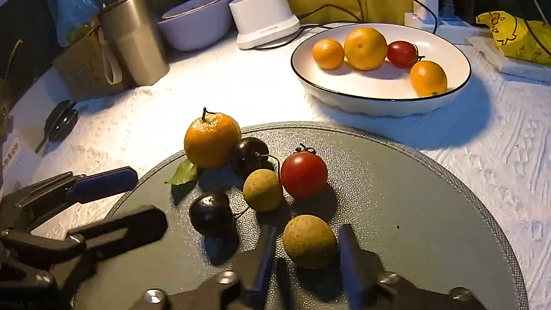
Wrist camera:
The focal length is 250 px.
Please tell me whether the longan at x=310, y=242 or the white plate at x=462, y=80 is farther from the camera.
white plate
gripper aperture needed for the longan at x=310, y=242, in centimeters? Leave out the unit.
2.4
